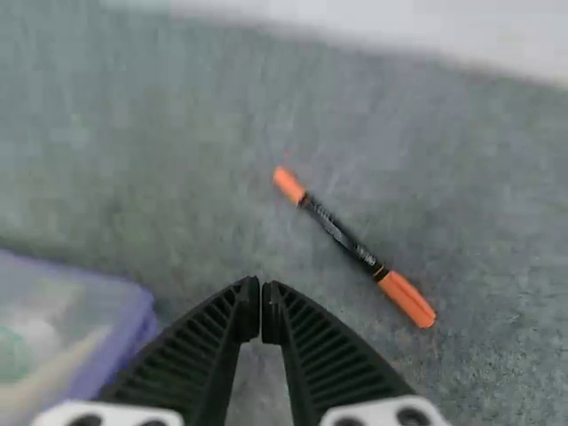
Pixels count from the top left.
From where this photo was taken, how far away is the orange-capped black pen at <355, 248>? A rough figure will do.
254 mm.
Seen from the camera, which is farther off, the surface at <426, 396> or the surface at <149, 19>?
The surface at <149, 19>.
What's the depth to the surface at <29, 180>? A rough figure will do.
249 mm.
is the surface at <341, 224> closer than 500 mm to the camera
Yep.
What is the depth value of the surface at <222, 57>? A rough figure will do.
288 mm.
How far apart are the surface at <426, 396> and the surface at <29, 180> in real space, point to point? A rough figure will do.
273 mm.
